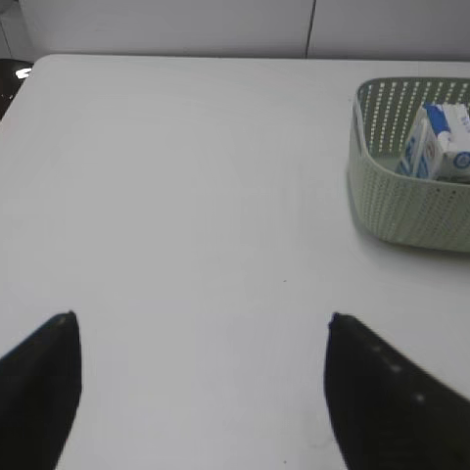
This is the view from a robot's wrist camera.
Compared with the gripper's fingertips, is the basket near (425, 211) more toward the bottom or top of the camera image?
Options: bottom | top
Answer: top
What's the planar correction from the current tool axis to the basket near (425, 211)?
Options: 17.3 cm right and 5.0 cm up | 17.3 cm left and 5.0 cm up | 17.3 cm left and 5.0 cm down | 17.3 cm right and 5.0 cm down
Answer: 17.3 cm right and 5.0 cm down
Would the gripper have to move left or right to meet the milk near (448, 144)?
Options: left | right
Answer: right
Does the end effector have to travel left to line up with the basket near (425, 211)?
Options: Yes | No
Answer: No
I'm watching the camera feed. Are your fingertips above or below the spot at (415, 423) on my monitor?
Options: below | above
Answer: above
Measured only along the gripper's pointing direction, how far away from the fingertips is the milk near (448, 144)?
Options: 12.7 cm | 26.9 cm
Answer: 26.9 cm
